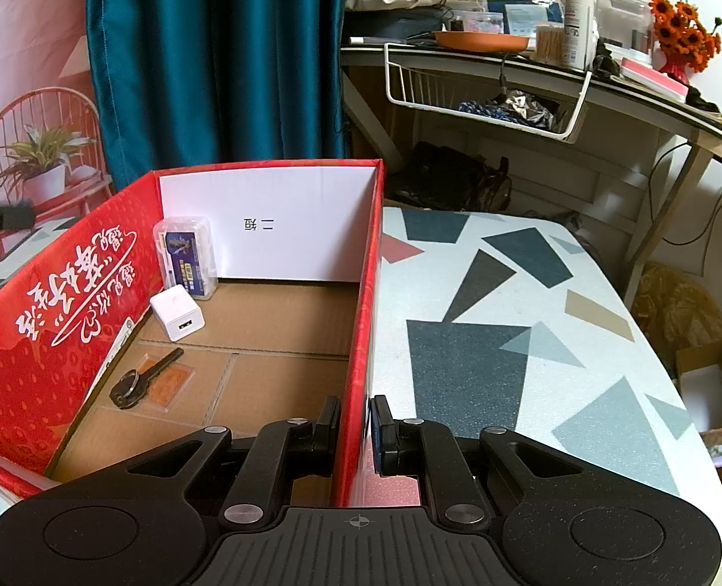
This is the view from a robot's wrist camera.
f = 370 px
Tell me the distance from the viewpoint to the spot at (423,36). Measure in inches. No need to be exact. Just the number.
25
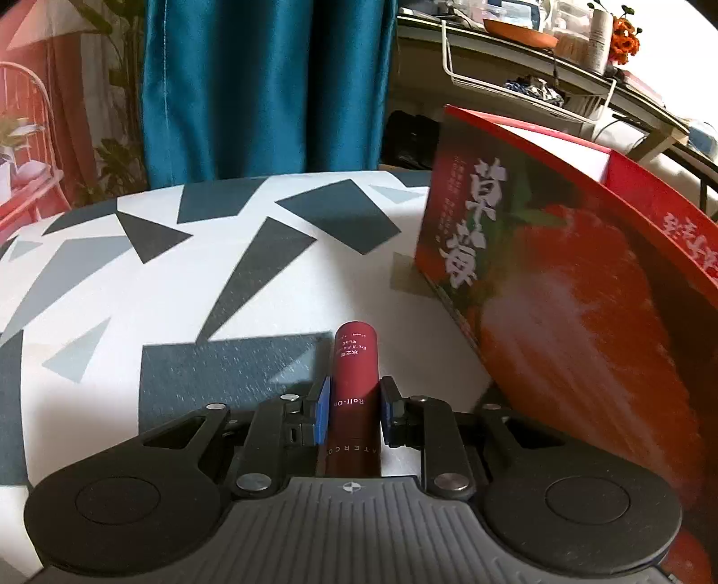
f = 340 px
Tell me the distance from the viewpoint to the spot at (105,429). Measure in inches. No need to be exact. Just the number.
5
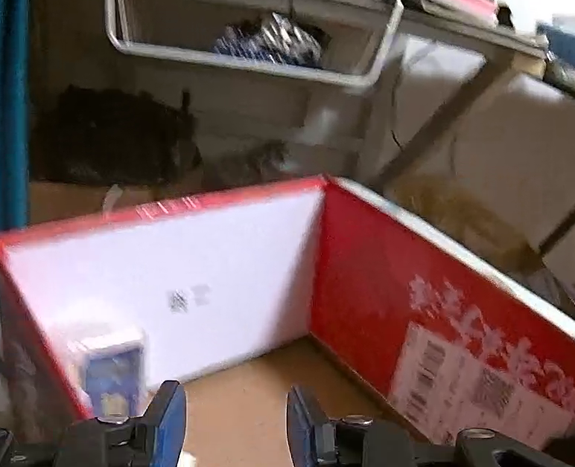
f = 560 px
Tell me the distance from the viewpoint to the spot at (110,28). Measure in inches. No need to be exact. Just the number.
24
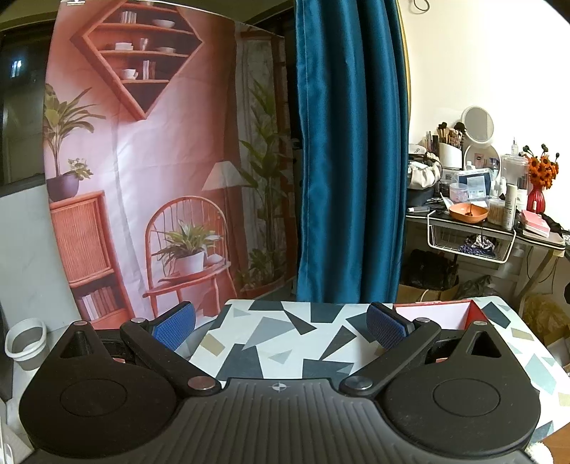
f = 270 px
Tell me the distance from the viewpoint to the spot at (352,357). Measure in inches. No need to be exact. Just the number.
23
